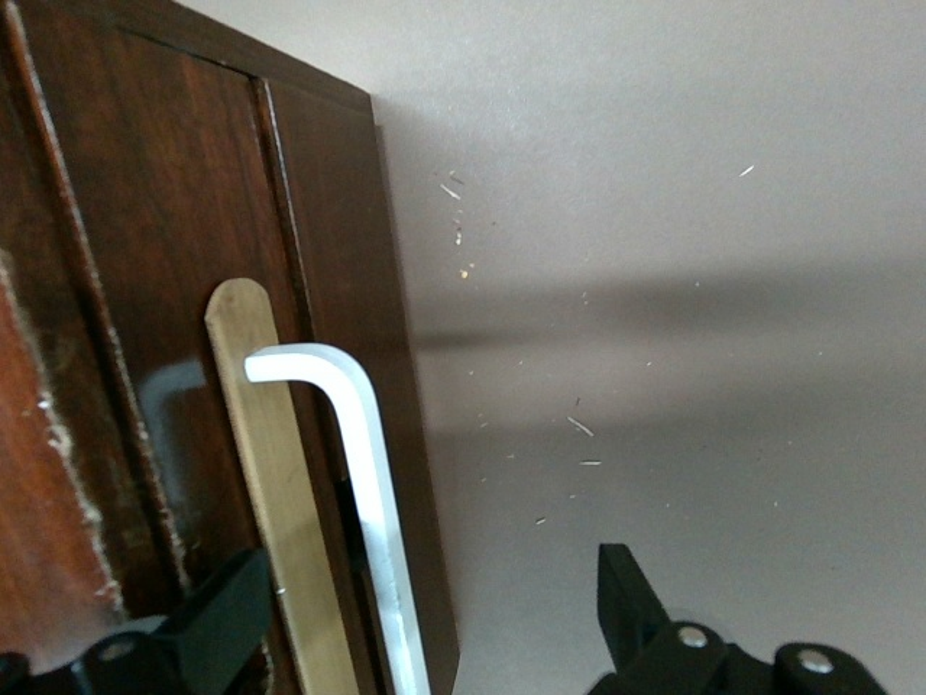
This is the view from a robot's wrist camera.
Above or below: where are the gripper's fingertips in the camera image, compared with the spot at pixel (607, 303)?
below
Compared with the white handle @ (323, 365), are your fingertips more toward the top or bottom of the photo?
bottom
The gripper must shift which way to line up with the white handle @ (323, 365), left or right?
left
